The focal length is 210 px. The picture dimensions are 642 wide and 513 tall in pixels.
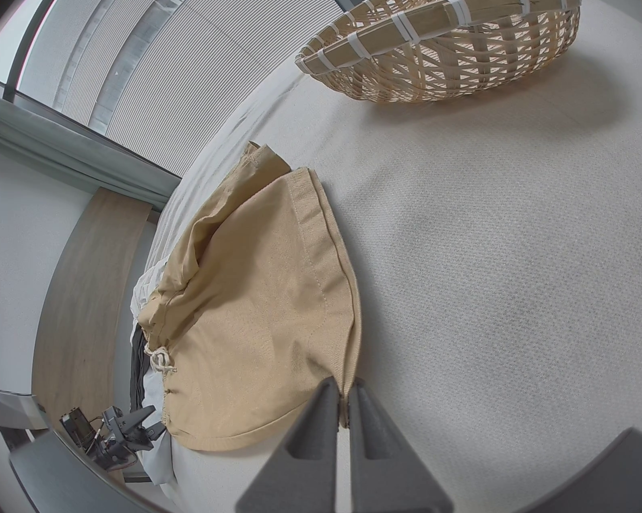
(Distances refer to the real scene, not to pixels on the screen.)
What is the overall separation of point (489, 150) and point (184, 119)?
1.40 meters

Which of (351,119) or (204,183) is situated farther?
(204,183)

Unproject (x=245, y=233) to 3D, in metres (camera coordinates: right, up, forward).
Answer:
(-0.074, 0.023, 0.201)

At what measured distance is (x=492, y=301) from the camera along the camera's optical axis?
0.07m

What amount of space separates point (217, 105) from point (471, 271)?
53.27 inches

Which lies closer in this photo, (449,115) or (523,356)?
(523,356)

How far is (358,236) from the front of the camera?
13.6cm

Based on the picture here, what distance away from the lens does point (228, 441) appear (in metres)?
0.14

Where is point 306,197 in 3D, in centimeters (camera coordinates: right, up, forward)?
(-1.1, 4.4, 15.2)

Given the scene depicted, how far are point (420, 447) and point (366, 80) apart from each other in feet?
0.74

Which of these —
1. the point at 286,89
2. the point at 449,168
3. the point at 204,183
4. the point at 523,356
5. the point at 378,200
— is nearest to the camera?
the point at 523,356

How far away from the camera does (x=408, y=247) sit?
0.11 m

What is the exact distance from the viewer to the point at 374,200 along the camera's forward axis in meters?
0.14

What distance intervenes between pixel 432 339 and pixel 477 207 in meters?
0.07

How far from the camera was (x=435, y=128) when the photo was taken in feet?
0.39

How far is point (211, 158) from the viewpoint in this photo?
0.60m

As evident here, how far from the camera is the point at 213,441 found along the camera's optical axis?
0.16 metres

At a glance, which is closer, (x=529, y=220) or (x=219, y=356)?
(x=529, y=220)

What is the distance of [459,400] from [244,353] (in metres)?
0.17

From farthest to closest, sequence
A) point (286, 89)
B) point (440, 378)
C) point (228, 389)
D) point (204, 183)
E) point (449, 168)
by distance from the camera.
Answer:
1. point (204, 183)
2. point (286, 89)
3. point (228, 389)
4. point (449, 168)
5. point (440, 378)

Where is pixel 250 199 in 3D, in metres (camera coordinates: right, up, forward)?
(-0.067, 0.054, 0.192)

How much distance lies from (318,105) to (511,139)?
0.826ft

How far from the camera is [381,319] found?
0.358 ft
